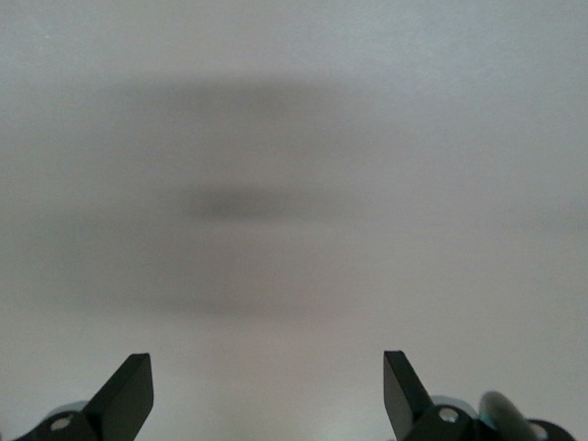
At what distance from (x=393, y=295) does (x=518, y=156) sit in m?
0.190

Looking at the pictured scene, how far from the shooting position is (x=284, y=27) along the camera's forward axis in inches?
13.96

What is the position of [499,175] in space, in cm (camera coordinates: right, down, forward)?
(20.1, -4.4, 38.2)

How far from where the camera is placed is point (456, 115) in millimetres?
367

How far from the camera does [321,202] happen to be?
410 millimetres

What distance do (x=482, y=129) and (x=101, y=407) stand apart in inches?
14.73

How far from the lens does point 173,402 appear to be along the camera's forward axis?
52.8 cm

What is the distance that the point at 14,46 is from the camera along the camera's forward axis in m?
0.384

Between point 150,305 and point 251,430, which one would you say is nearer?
point 150,305

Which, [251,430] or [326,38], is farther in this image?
[251,430]

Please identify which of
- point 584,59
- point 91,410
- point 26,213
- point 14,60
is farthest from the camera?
point 26,213

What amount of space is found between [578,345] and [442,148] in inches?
11.08

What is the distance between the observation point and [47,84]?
15.54 inches

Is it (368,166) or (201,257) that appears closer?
(368,166)

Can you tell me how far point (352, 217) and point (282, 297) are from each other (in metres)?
0.125

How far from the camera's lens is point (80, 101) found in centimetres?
39.7

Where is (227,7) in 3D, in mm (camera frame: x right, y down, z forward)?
(-60, -194, 353)

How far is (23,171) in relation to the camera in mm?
431

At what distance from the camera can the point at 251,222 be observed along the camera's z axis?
425 millimetres

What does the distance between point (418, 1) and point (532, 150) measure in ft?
0.576

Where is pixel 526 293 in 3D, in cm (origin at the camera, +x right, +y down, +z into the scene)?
(25.2, 7.9, 42.3)

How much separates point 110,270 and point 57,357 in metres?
0.166

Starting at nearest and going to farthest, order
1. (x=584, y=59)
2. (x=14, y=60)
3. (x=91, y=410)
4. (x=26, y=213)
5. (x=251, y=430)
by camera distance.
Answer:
1. (x=91, y=410)
2. (x=584, y=59)
3. (x=14, y=60)
4. (x=26, y=213)
5. (x=251, y=430)
